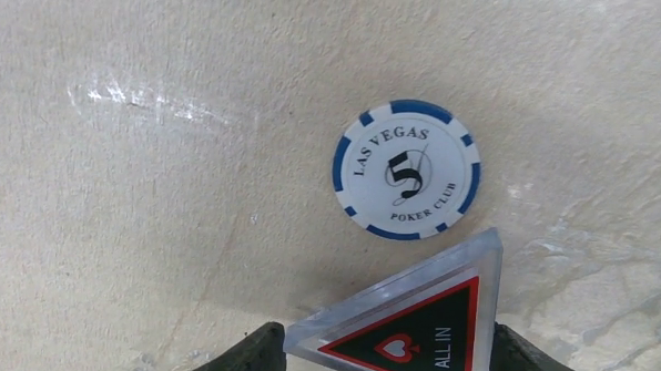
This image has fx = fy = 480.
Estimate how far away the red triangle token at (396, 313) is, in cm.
15.0
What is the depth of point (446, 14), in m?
0.111
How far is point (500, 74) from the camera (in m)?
0.119
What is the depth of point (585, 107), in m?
0.124
